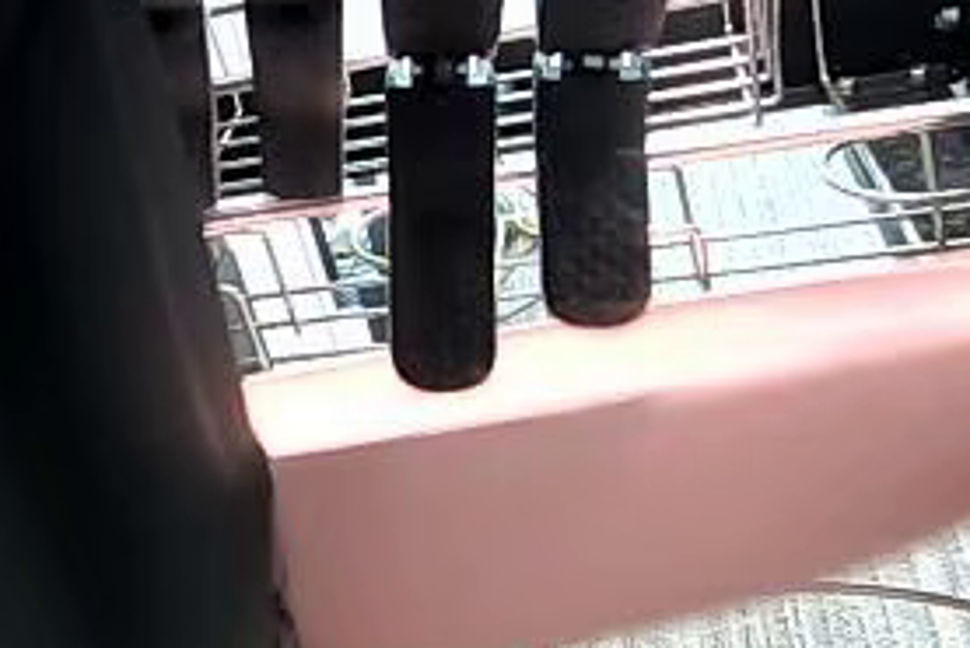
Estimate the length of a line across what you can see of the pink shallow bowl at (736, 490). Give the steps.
Actual size ≈ 3.0 cm
Edges: (703, 303), (755, 593)
Size in pixels = √((755 − 703)² + (593 − 303)²) = 295 px
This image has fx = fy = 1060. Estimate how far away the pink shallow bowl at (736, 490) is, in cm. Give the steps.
Distance from the camera = focal length × actual size / size in pixels = 1060 × 3.0 / 295 = 10.8 cm
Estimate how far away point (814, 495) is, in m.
0.109
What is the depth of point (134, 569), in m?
0.064
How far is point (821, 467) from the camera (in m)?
0.108
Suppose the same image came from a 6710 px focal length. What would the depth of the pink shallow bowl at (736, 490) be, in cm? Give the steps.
Distance from the camera = focal length × actual size / size in pixels = 6710 × 3.0 / 295 = 68.2 cm
